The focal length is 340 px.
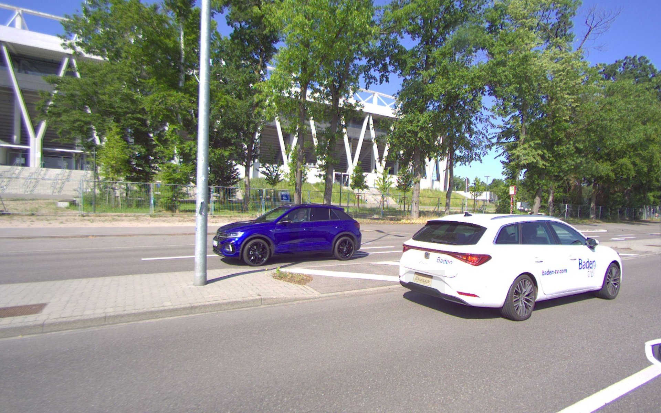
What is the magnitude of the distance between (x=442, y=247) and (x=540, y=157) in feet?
120

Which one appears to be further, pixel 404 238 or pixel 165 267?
pixel 165 267

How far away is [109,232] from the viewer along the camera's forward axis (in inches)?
530

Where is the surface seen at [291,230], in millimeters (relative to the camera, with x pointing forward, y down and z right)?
(8816, 533, -1090)

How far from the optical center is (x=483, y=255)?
4.40 meters

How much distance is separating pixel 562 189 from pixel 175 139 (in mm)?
61984

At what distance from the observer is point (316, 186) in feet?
224

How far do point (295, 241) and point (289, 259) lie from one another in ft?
1.74

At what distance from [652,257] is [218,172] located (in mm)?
33067

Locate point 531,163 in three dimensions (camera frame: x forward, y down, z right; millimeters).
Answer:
(35025, -4466, 20459)

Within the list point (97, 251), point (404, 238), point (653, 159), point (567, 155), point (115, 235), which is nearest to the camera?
point (404, 238)

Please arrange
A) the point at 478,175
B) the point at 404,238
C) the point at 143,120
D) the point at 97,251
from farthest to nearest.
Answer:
1. the point at 478,175
2. the point at 143,120
3. the point at 97,251
4. the point at 404,238

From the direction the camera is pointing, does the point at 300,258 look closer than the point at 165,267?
No

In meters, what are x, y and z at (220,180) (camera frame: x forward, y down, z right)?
(35.40, -2.87, -11.74)

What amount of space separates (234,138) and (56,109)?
15989mm

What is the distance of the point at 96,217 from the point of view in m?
17.6

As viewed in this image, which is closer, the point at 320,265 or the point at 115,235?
the point at 320,265

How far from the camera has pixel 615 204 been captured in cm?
5206

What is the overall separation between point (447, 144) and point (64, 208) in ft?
98.4

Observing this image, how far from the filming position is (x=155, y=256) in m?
9.35

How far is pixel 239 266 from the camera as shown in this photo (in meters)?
7.41

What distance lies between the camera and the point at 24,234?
12.1 meters

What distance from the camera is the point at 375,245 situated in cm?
445
